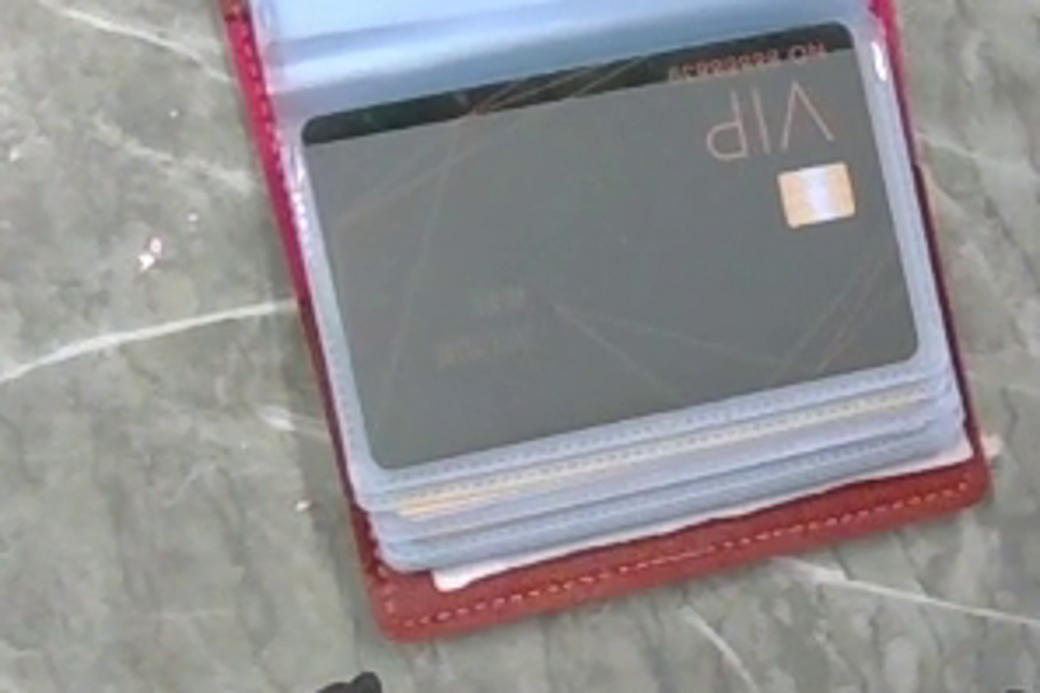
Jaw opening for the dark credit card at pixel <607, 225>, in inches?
Approximately 2.1 inches.
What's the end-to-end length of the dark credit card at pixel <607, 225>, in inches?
Approximately 3.4 inches.
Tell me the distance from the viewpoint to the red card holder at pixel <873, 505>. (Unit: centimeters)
Approximately 25.6 centimeters.
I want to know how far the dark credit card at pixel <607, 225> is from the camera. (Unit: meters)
Approximately 0.230 meters.
